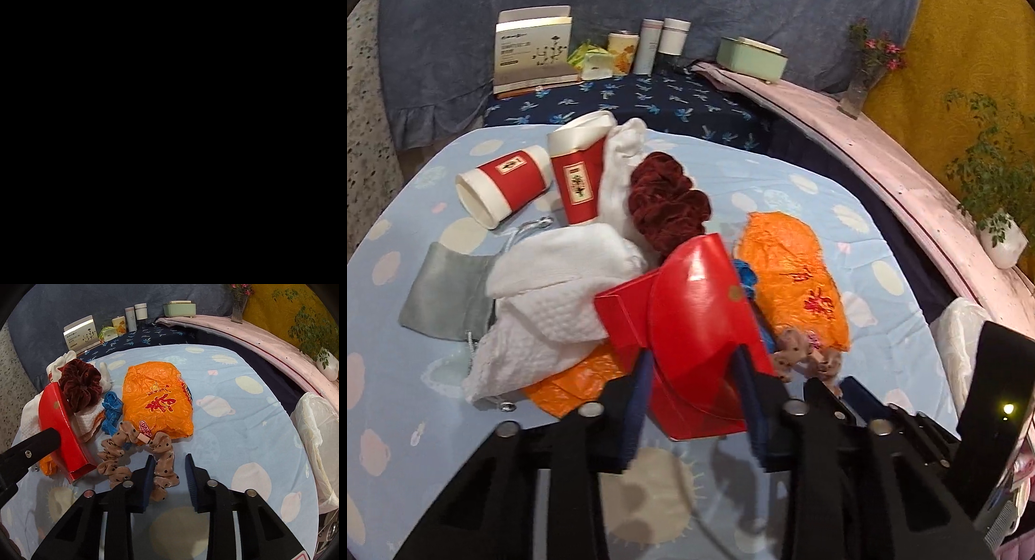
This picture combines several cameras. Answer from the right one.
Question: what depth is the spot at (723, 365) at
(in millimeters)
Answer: around 120 millimeters

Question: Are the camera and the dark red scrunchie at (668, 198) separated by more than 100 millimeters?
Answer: yes

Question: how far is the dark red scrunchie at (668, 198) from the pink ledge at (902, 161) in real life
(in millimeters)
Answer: around 886 millimeters

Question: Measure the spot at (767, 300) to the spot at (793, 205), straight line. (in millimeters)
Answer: around 176 millimeters

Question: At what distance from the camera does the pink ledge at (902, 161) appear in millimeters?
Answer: around 657 millimeters

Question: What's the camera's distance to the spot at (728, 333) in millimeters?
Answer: around 120 millimeters

